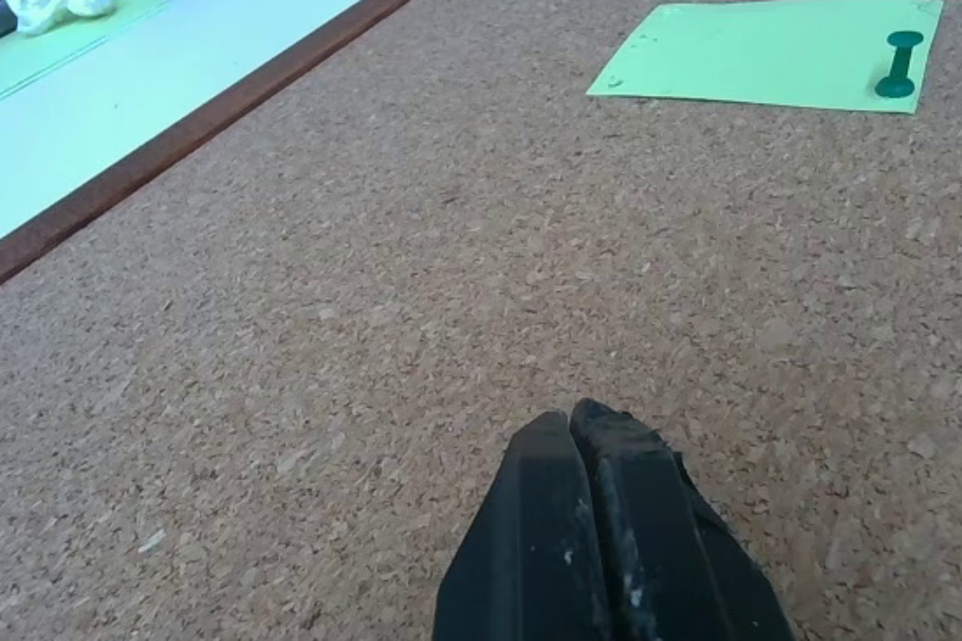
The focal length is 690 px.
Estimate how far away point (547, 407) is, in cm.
11.4
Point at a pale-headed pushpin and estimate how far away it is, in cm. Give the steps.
Pixel: (896, 84)
Edges: (893, 97), (904, 31)
Apparent size = sqrt((904 - 893)^2 + (97 - 31)^2) = 67 px
Physical size ≈ 1.5 cm
Distance from the camera = focal length * physical size / apparent size = 690 * 1.5 / 67 = 15.4 cm
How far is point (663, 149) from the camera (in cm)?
15.4
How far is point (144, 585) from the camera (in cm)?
10.9
